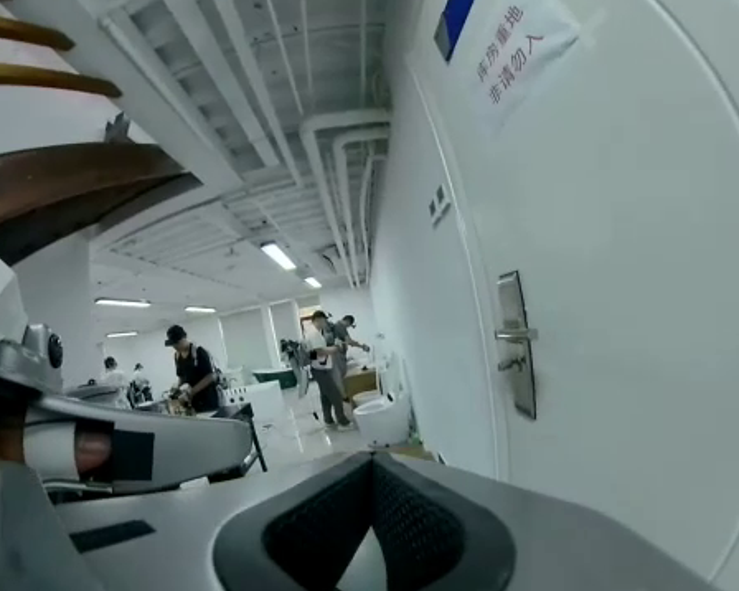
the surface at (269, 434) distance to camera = 3.25 meters
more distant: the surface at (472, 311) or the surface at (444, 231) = The surface at (444, 231)
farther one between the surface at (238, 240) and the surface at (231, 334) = The surface at (231, 334)
